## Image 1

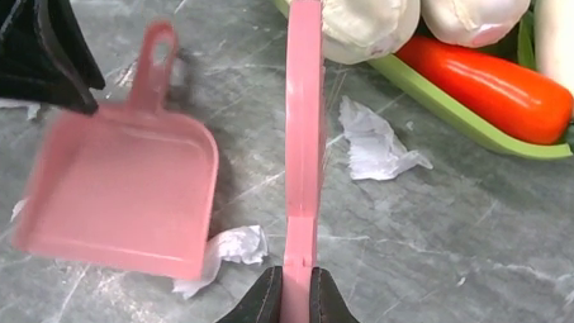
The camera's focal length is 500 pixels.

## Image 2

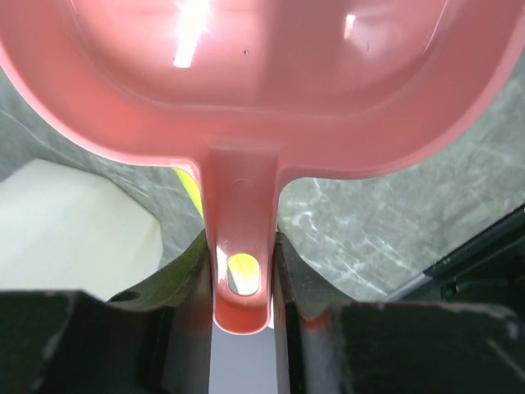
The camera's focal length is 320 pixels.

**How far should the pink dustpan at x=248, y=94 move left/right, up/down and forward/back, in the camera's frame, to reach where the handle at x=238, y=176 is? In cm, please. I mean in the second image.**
left 0.3 centimetres, down 3.2 centimetres and back 1.2 centimetres

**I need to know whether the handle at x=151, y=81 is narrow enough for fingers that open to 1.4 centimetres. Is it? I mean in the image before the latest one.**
no

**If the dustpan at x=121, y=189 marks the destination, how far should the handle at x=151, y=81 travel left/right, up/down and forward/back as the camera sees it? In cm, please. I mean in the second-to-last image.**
left 2.3 centimetres, down 9.3 centimetres and back 0.6 centimetres

